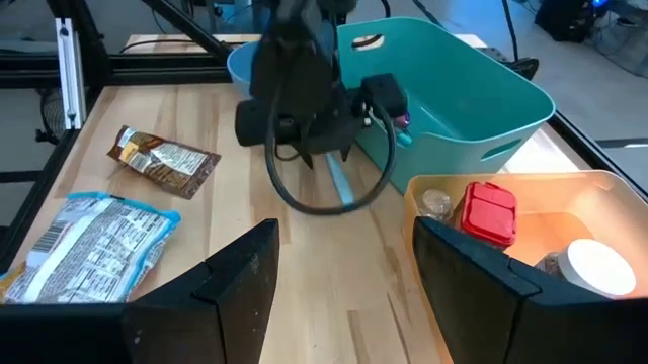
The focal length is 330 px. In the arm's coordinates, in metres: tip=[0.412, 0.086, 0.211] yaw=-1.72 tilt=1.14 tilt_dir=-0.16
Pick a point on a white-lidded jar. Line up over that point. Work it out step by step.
White-lidded jar: at (597, 268)
Where the gripper would land: below the image
Error right in the image ~ 0.193 m
Error up in the image ~ 0.057 m
Image right, in the arm's axes = (cos(yaw), sin(yaw)) = (cos(-1.72), sin(-1.72)) = (-0.149, -0.989)
Image up, in the arm's axes = (-sin(yaw), cos(yaw)) = (0.989, -0.149)
Move = error right * image right + error up * image up = 0.193 * (-0.149, -0.989) + 0.057 * (0.989, -0.149) = (0.028, -0.199) m
New position = tip + move = (0.412, 0.086) + (0.028, -0.199) = (0.440, -0.113) m
Distance to move = sqrt(0.028**2 + (-0.199)**2) = 0.201 m
Lined up before the move (within 0.02 m)? 0.201 >= 0.02, so no
